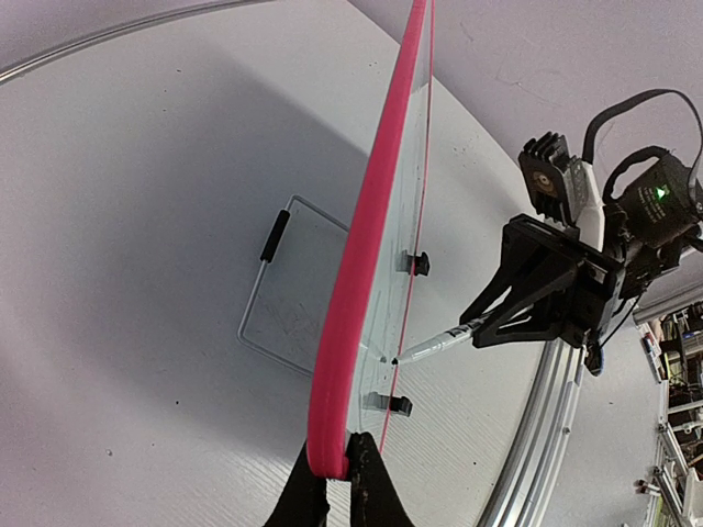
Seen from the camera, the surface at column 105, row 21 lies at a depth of 0.349 meters.
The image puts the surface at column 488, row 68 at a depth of 0.650 meters.
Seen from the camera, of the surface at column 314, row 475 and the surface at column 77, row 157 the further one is the surface at column 77, row 157.
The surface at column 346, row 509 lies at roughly 0.272 meters from the camera.
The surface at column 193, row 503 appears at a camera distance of 0.222 meters.
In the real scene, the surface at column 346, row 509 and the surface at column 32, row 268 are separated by 0.329 meters, point to point.
